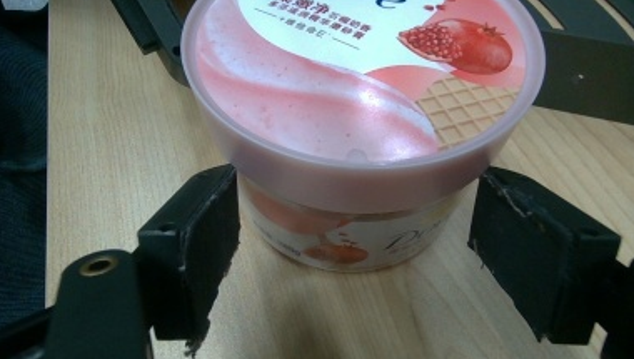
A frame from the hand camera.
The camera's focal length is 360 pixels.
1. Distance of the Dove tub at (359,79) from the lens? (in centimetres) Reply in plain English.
Relative to the camera, the Dove tub at (359,79) sits at a depth of 7.6 centimetres.
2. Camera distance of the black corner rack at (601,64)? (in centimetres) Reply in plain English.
The black corner rack at (601,64) lies at roughly 14.8 centimetres from the camera.
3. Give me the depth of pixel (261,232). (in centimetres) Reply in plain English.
The range from the camera to pixel (261,232) is 13.9 centimetres.
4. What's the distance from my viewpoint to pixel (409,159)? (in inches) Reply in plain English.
Seen from the camera, pixel (409,159) lies at a depth of 2.6 inches.
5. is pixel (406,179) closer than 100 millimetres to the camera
Yes.
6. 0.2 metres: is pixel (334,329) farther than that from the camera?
No.
